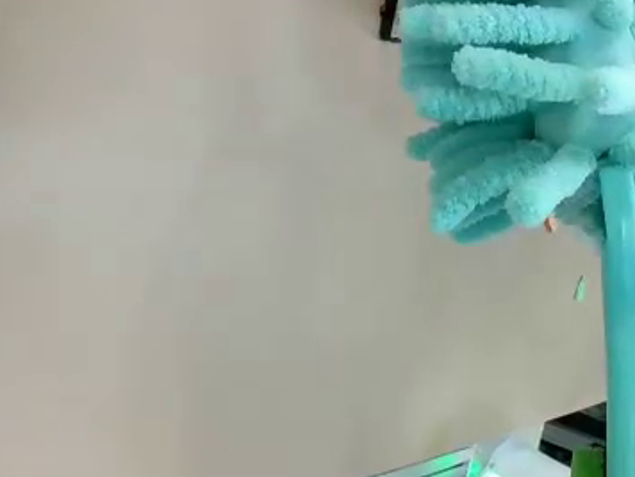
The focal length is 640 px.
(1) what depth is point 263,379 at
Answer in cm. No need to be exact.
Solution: Approx. 50 centimetres.
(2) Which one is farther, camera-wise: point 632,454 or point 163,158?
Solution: Point 163,158.
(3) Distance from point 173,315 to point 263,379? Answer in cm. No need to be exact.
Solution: Approx. 11 centimetres.
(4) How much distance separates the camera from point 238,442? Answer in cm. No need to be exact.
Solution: Approx. 49 centimetres.
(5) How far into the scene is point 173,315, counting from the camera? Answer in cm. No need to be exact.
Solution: Approx. 42 centimetres.
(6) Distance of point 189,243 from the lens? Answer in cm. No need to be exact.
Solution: Approx. 42 centimetres.
